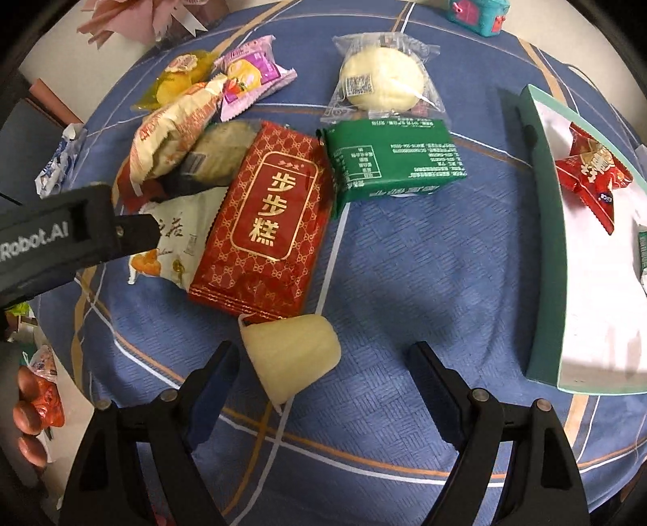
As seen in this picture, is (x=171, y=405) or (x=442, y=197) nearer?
(x=171, y=405)

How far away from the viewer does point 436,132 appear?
107 millimetres

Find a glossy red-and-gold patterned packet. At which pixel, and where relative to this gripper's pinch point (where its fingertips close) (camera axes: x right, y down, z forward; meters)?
(263, 219), offset (-0.031, -0.066, -0.008)

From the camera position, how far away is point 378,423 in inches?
4.21

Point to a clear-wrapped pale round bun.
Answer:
(384, 77)

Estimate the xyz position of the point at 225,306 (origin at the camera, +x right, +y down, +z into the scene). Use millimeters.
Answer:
(-49, 15, 118)

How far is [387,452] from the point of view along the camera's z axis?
10.3cm

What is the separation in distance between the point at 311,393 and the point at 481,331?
94 mm

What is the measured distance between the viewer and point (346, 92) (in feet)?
0.41

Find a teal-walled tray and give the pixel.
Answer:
(550, 243)

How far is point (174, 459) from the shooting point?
43 mm

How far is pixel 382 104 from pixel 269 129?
73mm

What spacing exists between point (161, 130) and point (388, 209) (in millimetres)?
139

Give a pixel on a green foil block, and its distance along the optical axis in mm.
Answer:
(392, 158), 104 mm

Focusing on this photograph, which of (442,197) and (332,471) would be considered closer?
(332,471)

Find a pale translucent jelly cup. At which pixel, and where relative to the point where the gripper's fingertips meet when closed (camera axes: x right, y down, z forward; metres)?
(291, 352), offset (-0.013, -0.006, -0.032)

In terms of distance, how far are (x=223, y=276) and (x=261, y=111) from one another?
0.14m

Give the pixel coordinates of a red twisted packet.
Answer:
(590, 174)

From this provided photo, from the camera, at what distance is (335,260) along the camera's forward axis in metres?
0.13

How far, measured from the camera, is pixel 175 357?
0.422 ft

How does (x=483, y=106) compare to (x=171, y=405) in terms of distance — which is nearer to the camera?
(x=171, y=405)

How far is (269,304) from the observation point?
0.391 feet

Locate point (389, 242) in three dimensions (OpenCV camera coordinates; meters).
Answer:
(0.035, -0.018, 0.125)
